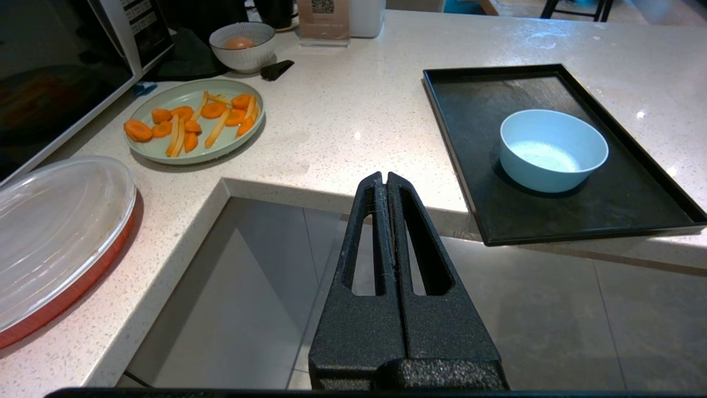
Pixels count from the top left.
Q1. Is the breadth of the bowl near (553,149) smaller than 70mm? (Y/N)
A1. N

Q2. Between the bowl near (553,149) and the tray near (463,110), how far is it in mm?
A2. approx. 141mm

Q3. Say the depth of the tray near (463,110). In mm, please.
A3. approx. 547mm

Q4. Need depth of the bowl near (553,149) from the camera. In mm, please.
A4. approx. 474mm

